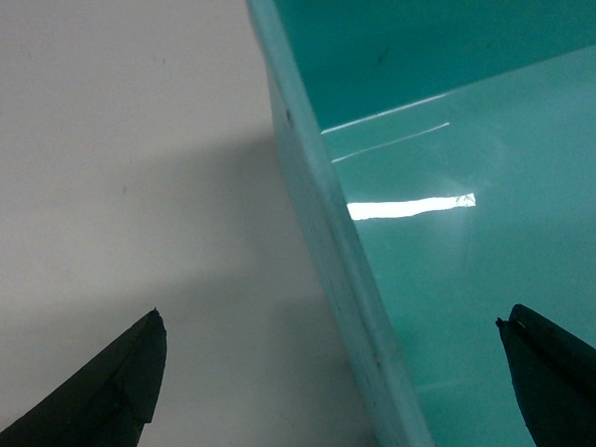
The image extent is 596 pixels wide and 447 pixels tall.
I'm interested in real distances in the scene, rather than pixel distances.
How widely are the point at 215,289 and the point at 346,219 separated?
11.0 centimetres

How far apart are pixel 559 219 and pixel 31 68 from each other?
0.794ft

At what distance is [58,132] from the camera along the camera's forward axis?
176mm

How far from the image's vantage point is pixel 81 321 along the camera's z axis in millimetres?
157

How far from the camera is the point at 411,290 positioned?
0.16m

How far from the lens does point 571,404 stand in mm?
78

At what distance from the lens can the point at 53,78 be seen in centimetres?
18.2

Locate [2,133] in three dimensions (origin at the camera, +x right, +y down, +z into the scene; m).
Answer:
(-0.125, -0.038, 0.173)

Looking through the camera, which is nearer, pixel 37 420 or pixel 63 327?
pixel 37 420

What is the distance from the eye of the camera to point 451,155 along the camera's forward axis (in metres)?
0.17

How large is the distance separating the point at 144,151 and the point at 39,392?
10.2 centimetres

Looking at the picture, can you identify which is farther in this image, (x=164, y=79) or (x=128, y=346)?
(x=164, y=79)

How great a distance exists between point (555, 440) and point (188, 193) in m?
0.15

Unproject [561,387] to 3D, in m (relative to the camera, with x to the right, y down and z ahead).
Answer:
(0.053, 0.033, 0.080)

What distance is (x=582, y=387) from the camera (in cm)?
7.7

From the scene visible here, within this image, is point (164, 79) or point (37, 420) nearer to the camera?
point (37, 420)

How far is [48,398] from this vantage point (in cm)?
7.1

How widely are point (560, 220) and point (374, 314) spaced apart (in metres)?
0.15

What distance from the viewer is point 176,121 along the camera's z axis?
0.592 feet

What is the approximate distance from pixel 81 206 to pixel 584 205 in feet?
0.71

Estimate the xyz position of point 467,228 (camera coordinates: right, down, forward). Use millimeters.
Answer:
(71, 2, 170)
